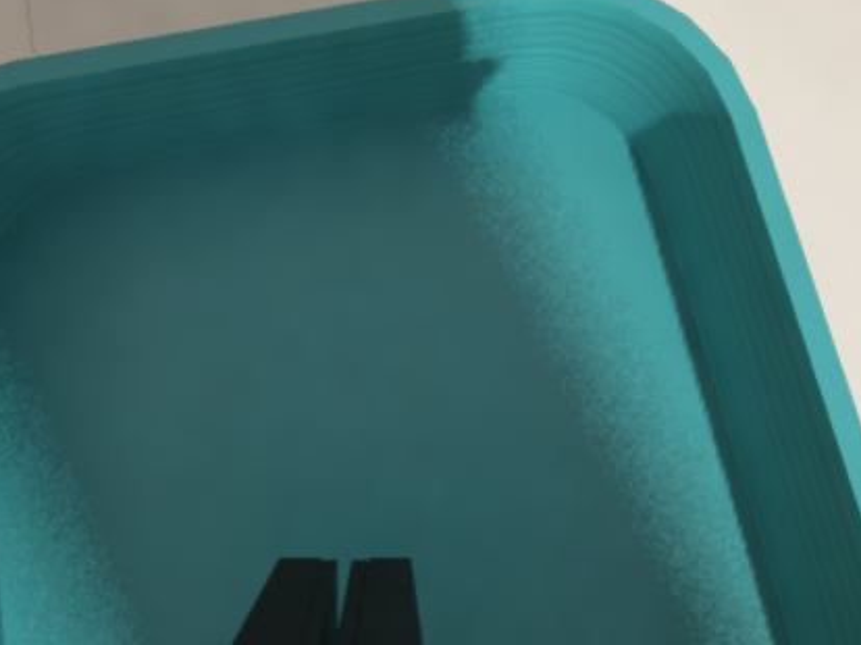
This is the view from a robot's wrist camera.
the tray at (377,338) target offset from the jaw tips ... right by 0.1 centimetres, up by 2.4 centimetres, forward by 4.9 centimetres
side offset from the fingertips to the surface at (633,300) ... right by 4.9 centimetres
gripper advance needed to reach the surface at (633,300) ... 5.3 centimetres
forward distance from fingertips along the tool axis to the surface at (514,300) ... 5.2 centimetres
